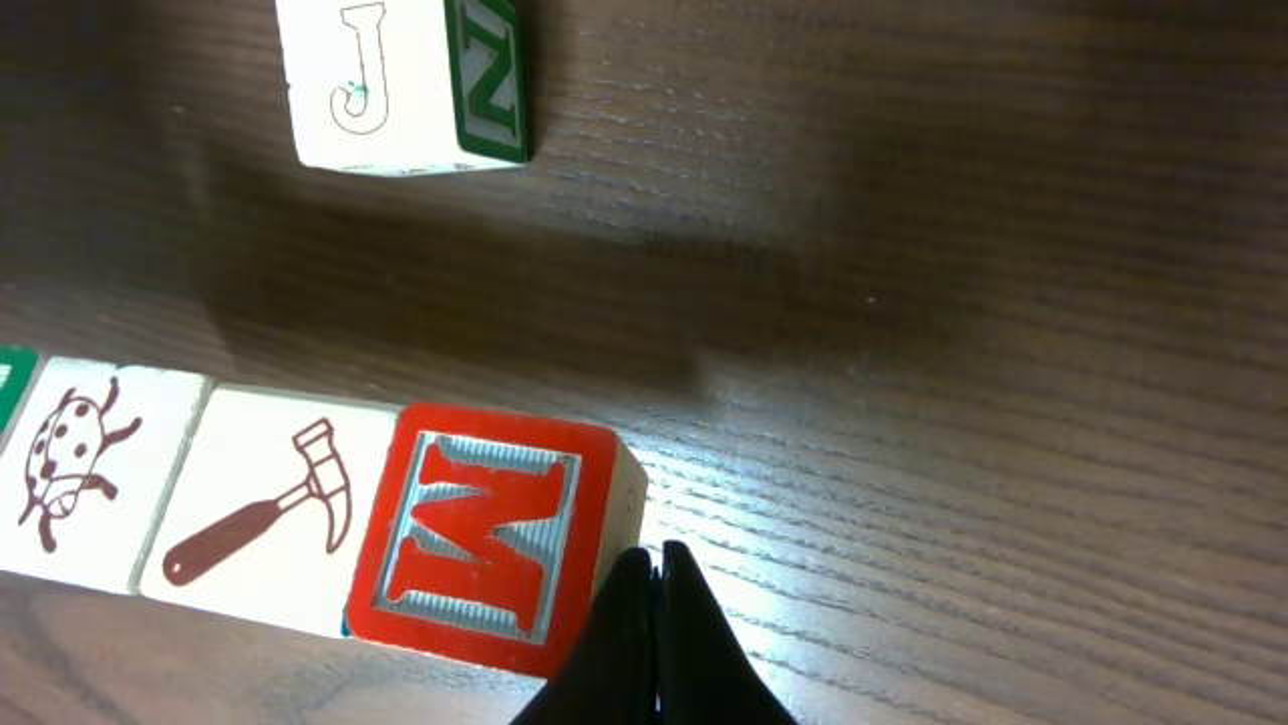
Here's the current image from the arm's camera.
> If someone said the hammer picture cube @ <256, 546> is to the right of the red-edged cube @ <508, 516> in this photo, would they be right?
No.
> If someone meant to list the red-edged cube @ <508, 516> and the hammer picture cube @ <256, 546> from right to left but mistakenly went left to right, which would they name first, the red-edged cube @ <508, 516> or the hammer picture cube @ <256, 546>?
The hammer picture cube.
